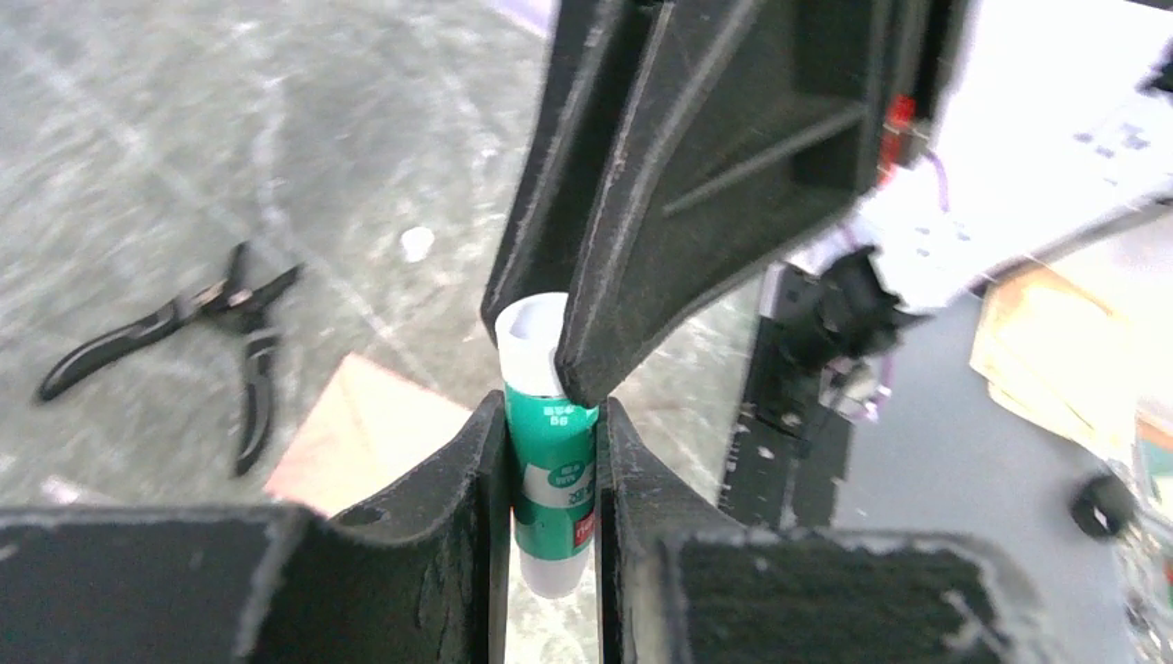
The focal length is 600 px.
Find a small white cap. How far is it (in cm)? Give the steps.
Position in the image: (527, 325)
Edges: (528, 394), (530, 296)
Span in pixels = √((530 - 528)² + (394 - 296)²) = 98 px
True span ≈ 1.8 cm
Distance from the camera = focal length · true span / span in pixels = 600 · 1.8 / 98 = 11.0 cm
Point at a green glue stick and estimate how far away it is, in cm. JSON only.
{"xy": [551, 425], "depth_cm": 11.5}
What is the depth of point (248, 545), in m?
0.035
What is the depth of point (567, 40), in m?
0.110
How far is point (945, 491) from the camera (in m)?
0.617
